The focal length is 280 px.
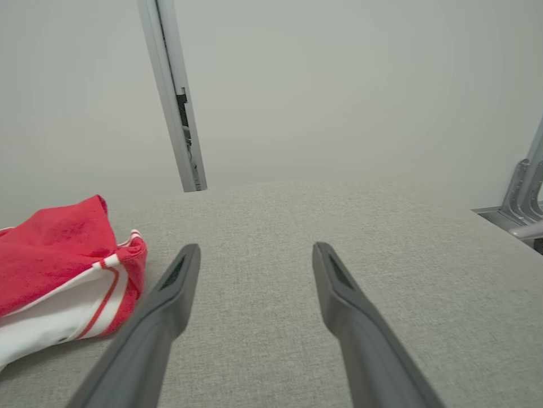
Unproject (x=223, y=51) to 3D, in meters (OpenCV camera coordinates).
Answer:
(-0.110, -0.343, 0.648)

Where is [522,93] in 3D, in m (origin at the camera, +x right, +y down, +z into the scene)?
(0.663, -0.292, 0.778)

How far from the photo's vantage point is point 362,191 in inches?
16.99

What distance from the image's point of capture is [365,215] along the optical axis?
363mm

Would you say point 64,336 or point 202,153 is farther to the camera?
point 202,153

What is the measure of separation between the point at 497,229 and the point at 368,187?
0.556ft

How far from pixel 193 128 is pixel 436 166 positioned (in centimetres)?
69.3

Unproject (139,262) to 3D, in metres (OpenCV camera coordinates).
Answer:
(-0.103, 0.045, 0.209)

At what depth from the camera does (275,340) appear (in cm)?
20.1

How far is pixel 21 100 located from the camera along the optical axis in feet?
1.971

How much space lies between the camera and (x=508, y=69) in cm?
74.6

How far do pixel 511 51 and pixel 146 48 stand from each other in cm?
87.0

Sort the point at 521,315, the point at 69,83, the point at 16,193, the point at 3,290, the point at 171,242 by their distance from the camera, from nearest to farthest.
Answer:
the point at 3,290 → the point at 521,315 → the point at 171,242 → the point at 69,83 → the point at 16,193

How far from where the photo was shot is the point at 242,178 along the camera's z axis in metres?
0.783

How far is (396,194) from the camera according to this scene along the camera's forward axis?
1.384ft

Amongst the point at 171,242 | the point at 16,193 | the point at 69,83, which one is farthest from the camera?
the point at 16,193

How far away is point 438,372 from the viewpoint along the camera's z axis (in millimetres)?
183

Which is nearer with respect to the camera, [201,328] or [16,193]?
[201,328]

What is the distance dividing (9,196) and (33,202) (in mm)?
57

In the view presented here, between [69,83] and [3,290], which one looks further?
[69,83]

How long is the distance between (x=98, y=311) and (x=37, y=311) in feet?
0.142

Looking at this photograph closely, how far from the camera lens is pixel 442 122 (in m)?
0.788

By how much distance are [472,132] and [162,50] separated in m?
0.832
